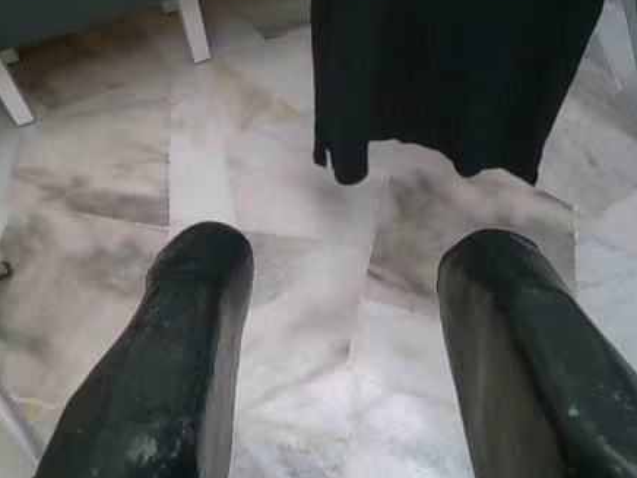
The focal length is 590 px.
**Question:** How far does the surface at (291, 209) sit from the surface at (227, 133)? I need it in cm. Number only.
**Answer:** 22.8

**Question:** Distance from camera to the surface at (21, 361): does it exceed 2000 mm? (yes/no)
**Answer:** no

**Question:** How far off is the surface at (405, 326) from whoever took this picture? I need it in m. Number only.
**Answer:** 0.819

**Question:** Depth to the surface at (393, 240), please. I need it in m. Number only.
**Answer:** 0.911

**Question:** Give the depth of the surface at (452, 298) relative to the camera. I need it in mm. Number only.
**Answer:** 101

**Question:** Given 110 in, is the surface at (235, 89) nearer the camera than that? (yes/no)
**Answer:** yes

